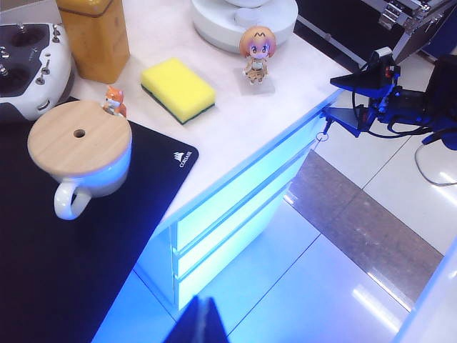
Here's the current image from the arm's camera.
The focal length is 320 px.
For the fingertips to be even with the cleaning sponge @ <177, 88>, the arm must advance 16.5 inches.
For alignment with the cleaning sponge @ <177, 88>, the direction of travel is left.
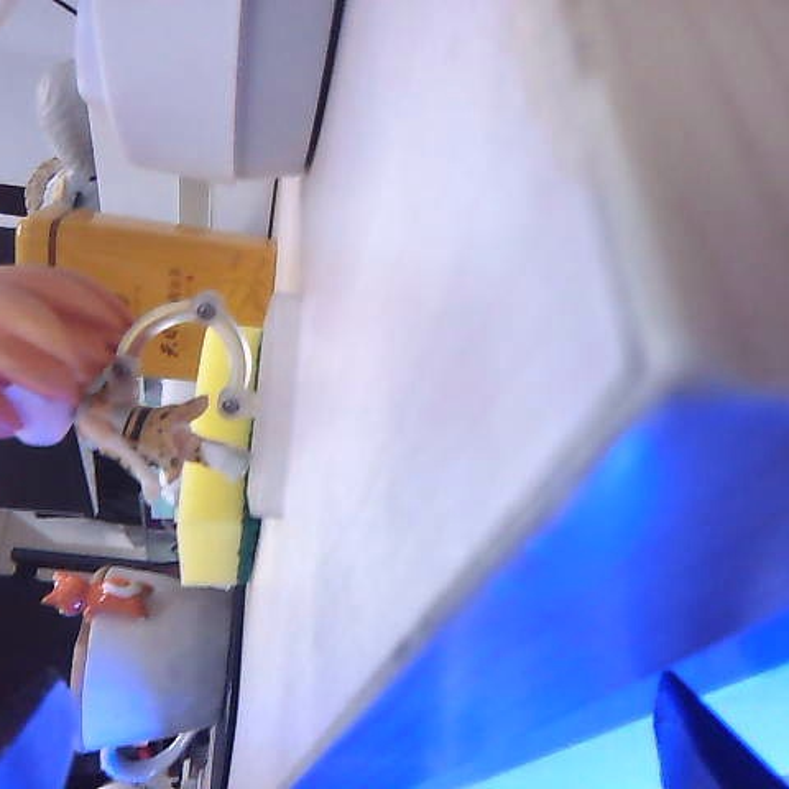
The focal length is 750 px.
For the fingertips to be even with the cleaning sponge @ <216, 492>, the arm must advance 6.8 inches.
For alignment with the cleaning sponge @ <216, 492>, the direction of travel is left.
